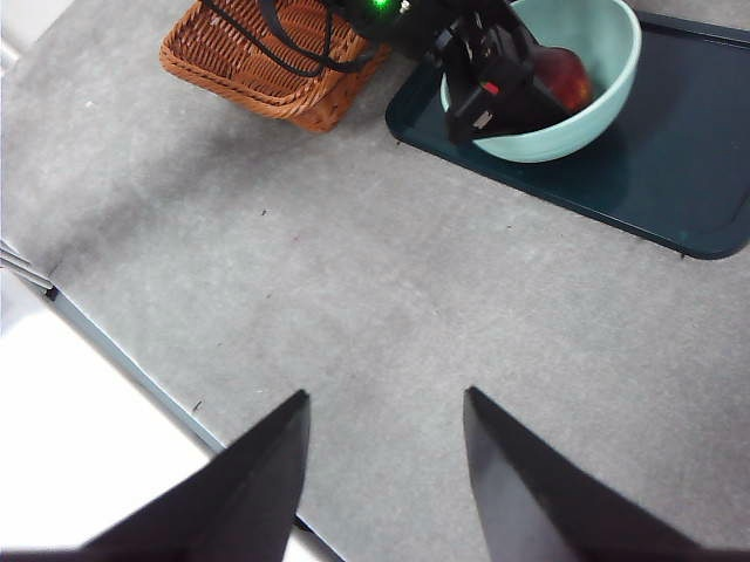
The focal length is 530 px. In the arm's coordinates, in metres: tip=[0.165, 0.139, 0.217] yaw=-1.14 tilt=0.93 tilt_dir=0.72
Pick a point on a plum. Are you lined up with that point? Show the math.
Plum: at (566, 73)
Spot straight below the gripper: (514, 503)
Error right in the image ≈ 0.066 m
Error up in the image ≈ 0.224 m
Image right, in the arm's axes = (cos(yaw), sin(yaw)) = (cos(-1.14), sin(-1.14)) = (0.418, -0.909)
Image up, in the arm's axes = (-sin(yaw), cos(yaw)) = (0.909, 0.418)
Move = error right · image right + error up · image up = 0.066 · (0.418, -0.909) + 0.224 · (0.909, 0.418) = (0.231, 0.034) m
New position = tip + move = (0.165, 0.139) + (0.231, 0.034) = (0.396, 0.173) m
Distance to move = √(0.231² + 0.034²) = 0.233 m
Lined up (within 0.02 m)? 0.233 ≥ 0.02, so no
